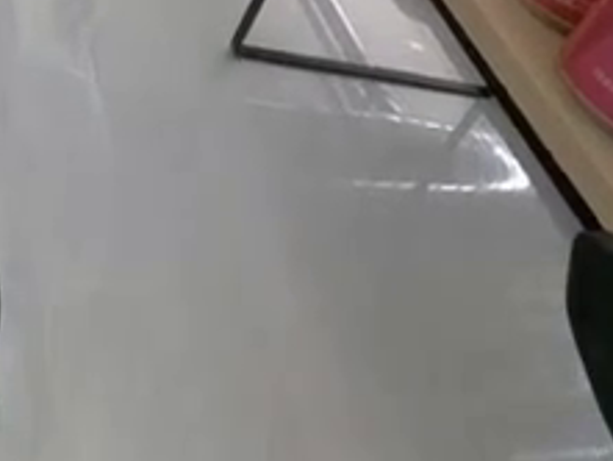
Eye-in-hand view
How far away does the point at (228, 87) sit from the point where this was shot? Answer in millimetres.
506mm
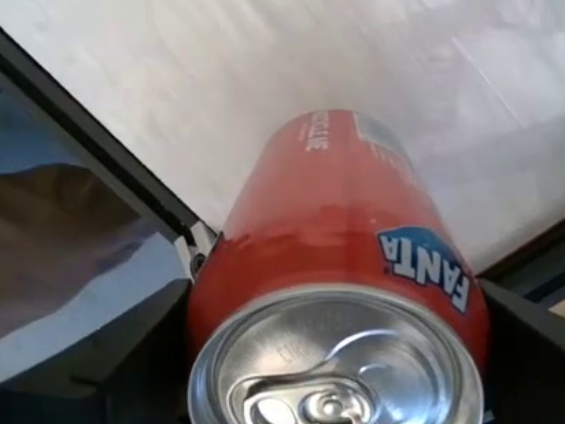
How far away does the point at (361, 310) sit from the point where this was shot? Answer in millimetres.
69mm
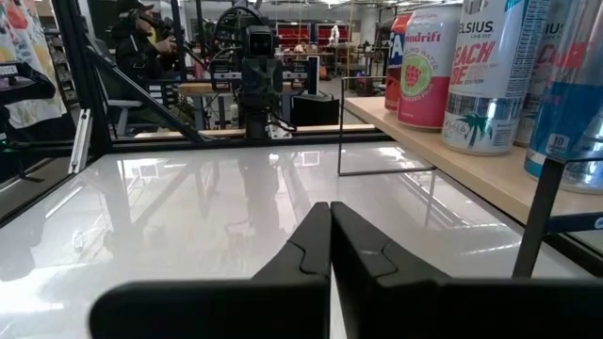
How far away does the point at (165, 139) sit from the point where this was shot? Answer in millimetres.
753mm
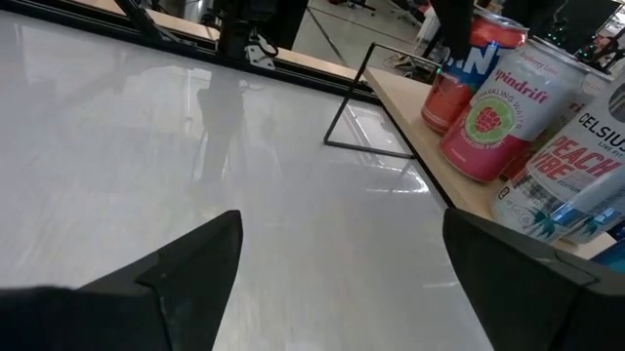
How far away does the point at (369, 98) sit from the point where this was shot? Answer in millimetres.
745mm
